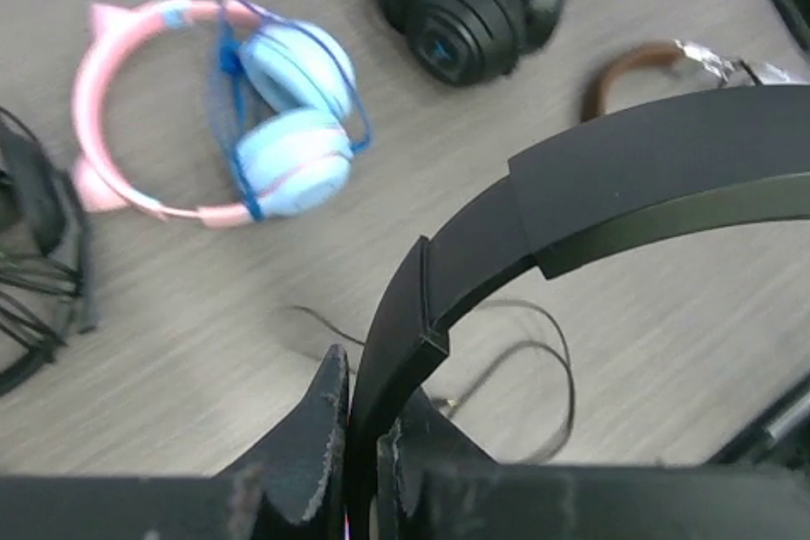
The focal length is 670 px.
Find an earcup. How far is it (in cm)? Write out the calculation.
Location: (293, 157)
Endpoints: (250, 185), (345, 135)
Apparent size = √((345 - 250)² + (185 - 135)²) = 107 px
Real size ≈ 7.8 cm
Distance from the camera = focal length × real size / apparent size = 670 × 7.8 / 107 = 48.8 cm
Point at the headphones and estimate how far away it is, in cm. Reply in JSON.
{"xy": [472, 17], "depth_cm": 50.2}
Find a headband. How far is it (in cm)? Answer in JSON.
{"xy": [695, 162], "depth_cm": 7.4}
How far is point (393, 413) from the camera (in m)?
0.098
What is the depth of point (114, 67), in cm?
50.9
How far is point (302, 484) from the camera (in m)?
0.077
